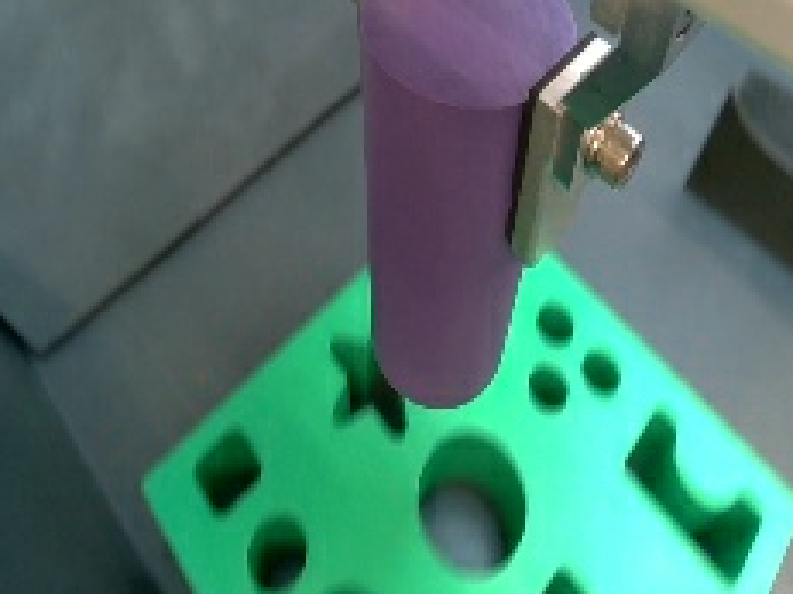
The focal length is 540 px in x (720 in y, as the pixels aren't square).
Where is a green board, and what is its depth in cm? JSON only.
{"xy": [643, 544], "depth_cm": 25.4}
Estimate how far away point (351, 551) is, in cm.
24.4
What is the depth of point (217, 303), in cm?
35.7
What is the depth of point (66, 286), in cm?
33.2
